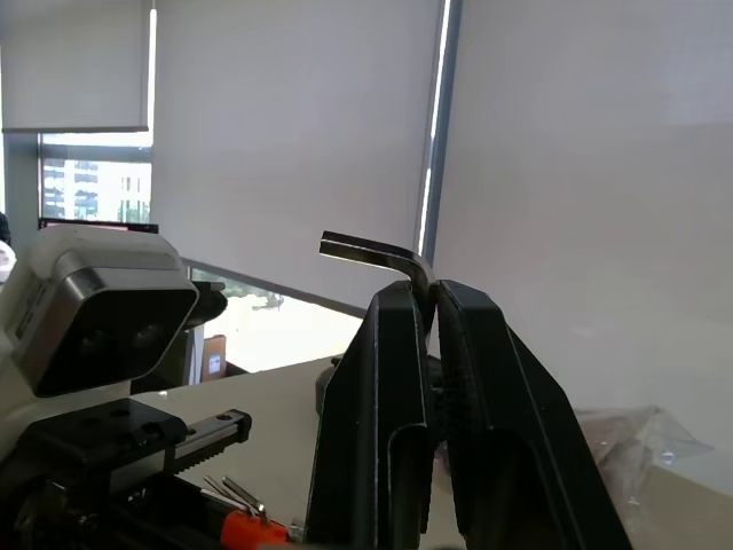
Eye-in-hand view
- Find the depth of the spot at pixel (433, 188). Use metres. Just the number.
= 0.848
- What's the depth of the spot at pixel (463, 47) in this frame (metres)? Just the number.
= 0.803
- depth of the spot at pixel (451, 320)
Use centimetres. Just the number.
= 7.9
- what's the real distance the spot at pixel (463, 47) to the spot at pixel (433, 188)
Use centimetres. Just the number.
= 25.2
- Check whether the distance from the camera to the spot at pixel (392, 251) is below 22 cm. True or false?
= True.
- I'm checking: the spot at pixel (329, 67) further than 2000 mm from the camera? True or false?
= False.
